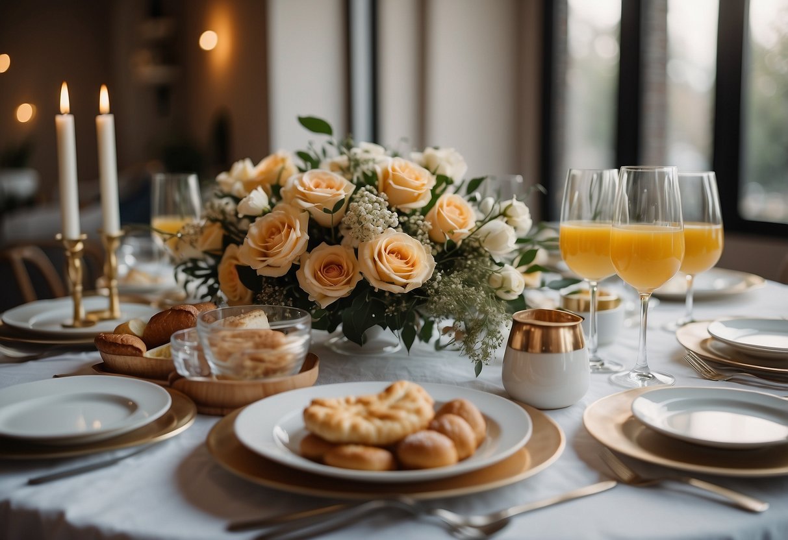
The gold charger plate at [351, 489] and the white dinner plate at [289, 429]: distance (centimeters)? 12.0 cm
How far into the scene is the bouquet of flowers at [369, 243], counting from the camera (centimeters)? 124.4 cm
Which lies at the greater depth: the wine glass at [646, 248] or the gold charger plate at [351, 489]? The wine glass
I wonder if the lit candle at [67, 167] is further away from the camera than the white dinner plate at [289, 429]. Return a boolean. True
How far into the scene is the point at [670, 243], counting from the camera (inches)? 48.2 in
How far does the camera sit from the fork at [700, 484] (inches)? 37.1 in
